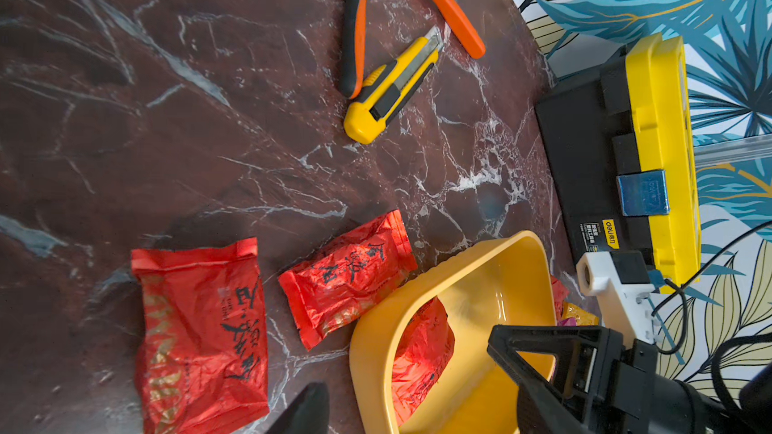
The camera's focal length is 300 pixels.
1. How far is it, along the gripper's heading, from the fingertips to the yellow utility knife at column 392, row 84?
Roughly 0.214 m
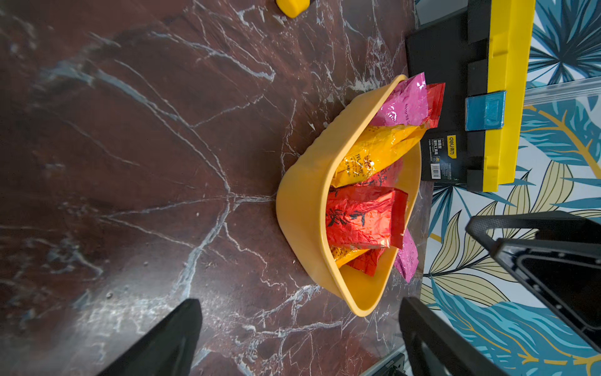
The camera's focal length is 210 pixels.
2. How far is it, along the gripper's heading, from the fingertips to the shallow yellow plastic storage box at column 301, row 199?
Roughly 0.075 m
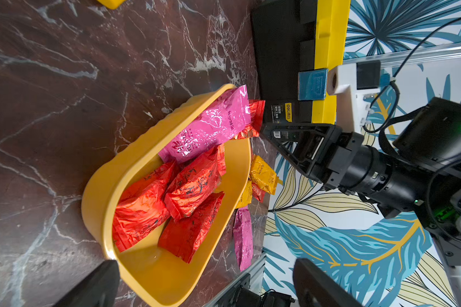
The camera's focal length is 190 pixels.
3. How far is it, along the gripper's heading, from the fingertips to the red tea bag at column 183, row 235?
Roughly 0.109 m
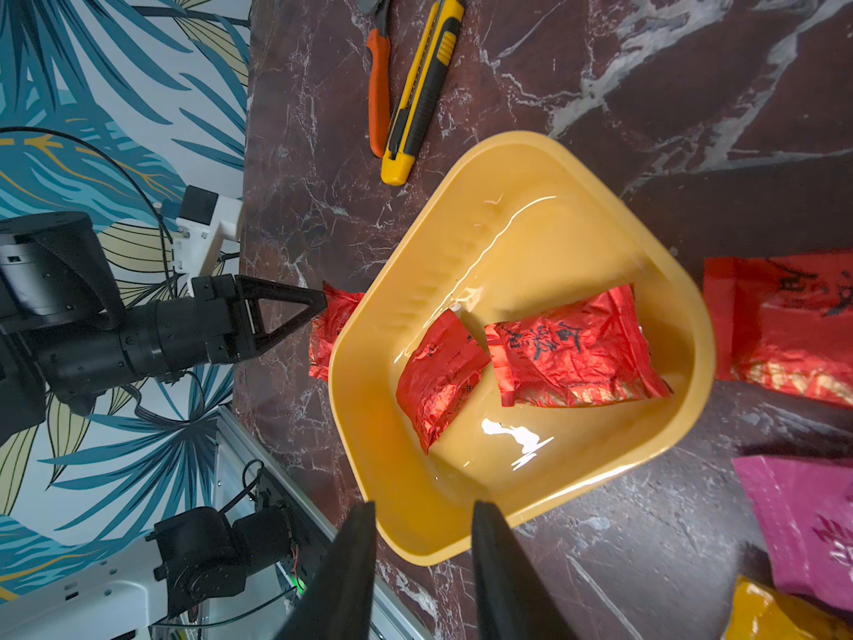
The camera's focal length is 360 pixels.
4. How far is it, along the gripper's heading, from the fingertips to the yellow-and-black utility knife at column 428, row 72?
Roughly 0.272 m
